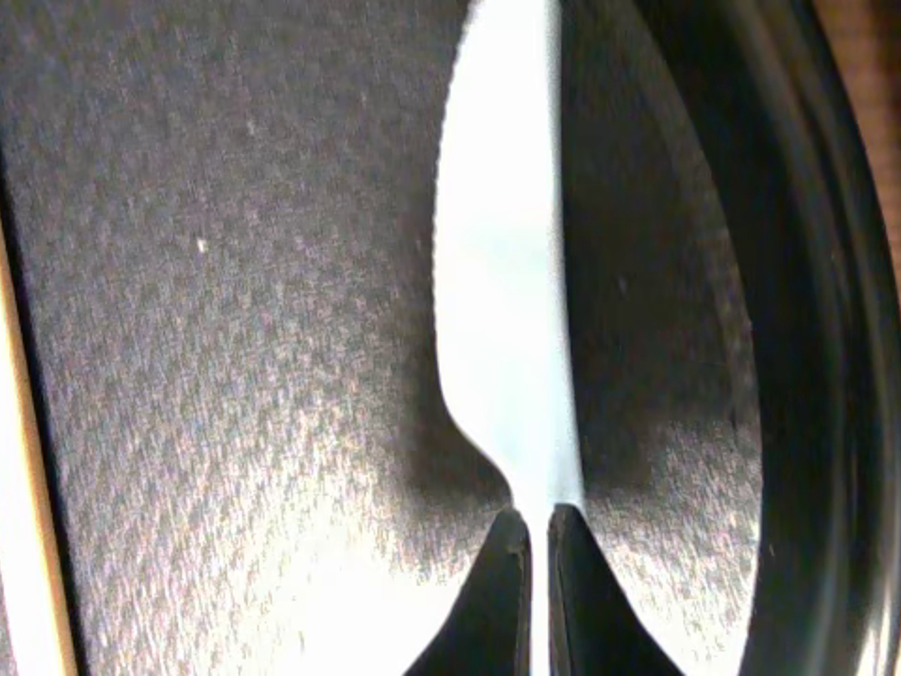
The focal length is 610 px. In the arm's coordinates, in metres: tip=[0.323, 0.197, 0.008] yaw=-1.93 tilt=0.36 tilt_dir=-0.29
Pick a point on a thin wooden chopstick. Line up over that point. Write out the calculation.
Thin wooden chopstick: at (2, 402)
Where the gripper would land: (542, 522)
Offset right in the image ≈ -0.098 m
Offset up in the image ≈ 0.021 m
Image right, in the arm's axes = (cos(yaw), sin(yaw)) = (cos(-1.93), sin(-1.93)) = (-0.352, -0.936)
Image up, in the arm's axes = (-sin(yaw), cos(yaw)) = (0.936, -0.352)
Move = offset right × image right + offset up × image up = -0.098 × (-0.352, -0.936) + 0.021 × (0.936, -0.352) = (0.054, 0.084) m
Goal = tip + move = (0.323, 0.197) + (0.054, 0.084) = (0.377, 0.281) m
Length of the move = √(0.054² + 0.084²) = 0.100 m
Lined up before moving (within 0.02 m)? 0.100 ≥ 0.02, so no
